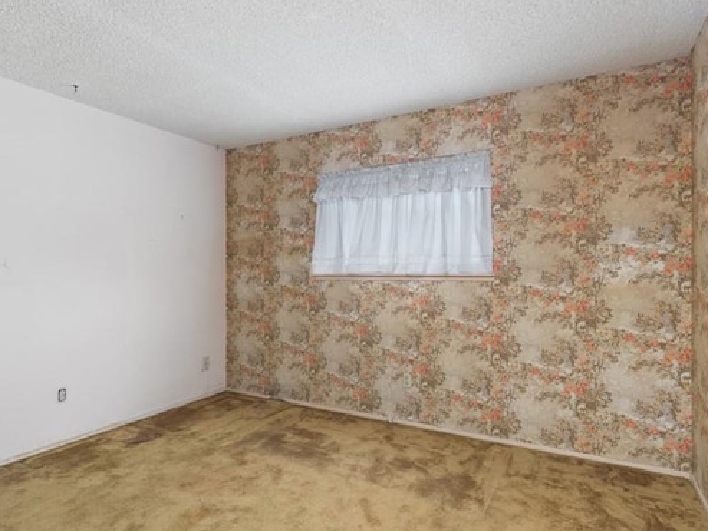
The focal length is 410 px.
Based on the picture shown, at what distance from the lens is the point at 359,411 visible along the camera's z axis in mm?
3387

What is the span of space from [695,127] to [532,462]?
7.01ft

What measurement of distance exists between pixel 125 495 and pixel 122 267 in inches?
70.6

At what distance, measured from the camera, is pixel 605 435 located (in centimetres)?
245

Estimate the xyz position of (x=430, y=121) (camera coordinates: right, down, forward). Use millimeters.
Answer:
(582, -1096, 3104)

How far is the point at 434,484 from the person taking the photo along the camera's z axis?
2.25 metres

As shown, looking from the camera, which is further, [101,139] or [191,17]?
[101,139]

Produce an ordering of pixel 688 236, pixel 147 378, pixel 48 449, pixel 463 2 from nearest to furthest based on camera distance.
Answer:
1. pixel 463 2
2. pixel 688 236
3. pixel 48 449
4. pixel 147 378

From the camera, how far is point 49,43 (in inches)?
89.7

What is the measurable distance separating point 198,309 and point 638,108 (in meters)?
3.80

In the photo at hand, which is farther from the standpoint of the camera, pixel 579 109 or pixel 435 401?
pixel 435 401

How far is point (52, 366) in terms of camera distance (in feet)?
9.44

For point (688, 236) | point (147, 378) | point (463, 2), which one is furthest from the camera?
point (147, 378)

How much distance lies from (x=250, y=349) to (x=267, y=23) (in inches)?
114

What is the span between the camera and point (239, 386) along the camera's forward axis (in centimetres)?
412

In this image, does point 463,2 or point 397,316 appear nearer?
point 463,2

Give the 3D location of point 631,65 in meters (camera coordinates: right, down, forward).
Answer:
(1.65, -1.19, 2.39)

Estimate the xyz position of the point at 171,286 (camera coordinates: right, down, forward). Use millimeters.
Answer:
(-1632, 189, 3718)

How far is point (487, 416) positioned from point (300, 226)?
2229mm

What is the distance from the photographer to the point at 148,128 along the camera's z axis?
3.54 meters

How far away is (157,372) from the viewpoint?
3.57 meters

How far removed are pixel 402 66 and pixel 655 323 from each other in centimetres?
212

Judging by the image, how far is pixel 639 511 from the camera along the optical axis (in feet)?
6.33
